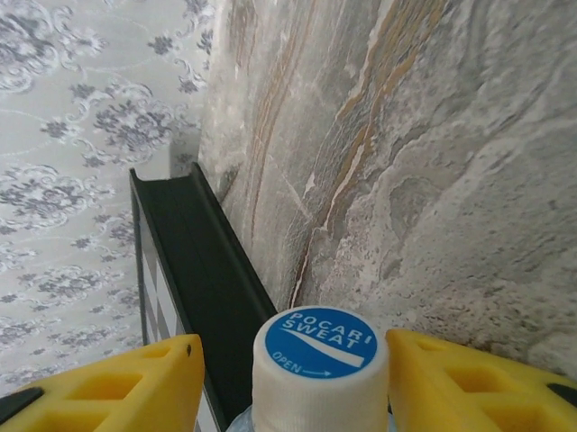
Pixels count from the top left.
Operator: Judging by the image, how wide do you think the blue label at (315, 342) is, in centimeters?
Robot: 2.5 cm
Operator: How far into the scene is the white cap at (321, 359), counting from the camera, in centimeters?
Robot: 7.5 cm
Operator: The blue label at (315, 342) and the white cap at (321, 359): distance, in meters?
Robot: 0.005 m
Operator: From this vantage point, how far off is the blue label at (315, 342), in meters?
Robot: 0.079 m
